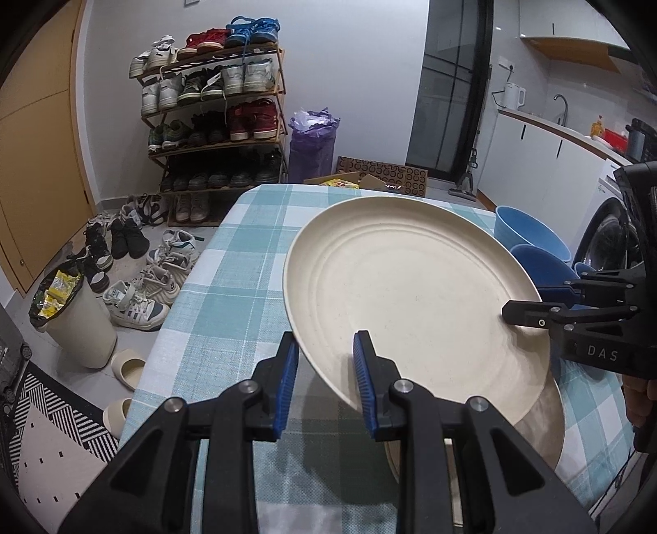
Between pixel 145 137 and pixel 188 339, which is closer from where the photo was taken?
pixel 188 339

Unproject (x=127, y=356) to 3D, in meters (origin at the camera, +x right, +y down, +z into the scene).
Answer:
(-0.600, 0.250, 0.549)

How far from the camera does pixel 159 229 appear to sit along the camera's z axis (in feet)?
3.764

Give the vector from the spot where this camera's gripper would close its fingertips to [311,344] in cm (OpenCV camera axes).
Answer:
(-0.8, 0.1, -0.6)

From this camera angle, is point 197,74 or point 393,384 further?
point 197,74

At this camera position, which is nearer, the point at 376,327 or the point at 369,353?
the point at 369,353

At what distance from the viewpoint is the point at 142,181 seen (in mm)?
1252

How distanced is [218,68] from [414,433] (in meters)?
1.250

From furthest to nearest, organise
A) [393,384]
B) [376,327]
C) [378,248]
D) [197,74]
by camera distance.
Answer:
[197,74], [378,248], [376,327], [393,384]

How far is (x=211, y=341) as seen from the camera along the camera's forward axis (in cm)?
22.9

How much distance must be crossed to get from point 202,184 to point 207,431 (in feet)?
3.882

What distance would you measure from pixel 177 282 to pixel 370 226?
83.9 cm

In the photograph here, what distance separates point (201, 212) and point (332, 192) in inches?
37.12

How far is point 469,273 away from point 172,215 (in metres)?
1.438

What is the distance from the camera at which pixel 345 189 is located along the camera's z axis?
542 millimetres

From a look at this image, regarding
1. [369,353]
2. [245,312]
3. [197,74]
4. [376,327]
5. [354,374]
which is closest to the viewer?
[369,353]

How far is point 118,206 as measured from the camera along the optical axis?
133.4cm

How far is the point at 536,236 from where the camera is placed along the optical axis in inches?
14.56

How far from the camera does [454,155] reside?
1762mm

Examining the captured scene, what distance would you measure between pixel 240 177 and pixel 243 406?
112.4 centimetres

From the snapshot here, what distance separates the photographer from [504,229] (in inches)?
12.53

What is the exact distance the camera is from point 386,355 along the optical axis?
13.5 centimetres

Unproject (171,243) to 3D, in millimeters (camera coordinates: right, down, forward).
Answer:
(-618, -117, 862)

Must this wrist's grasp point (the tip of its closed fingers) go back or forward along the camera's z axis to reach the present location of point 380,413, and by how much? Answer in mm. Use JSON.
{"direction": "back", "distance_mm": 62}

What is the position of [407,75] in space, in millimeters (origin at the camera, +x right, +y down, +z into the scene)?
(393, -960, 901)

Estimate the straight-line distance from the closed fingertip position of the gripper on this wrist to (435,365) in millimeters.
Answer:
68

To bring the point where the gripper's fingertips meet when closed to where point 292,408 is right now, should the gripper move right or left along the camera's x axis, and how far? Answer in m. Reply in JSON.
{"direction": "left", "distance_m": 0.029}
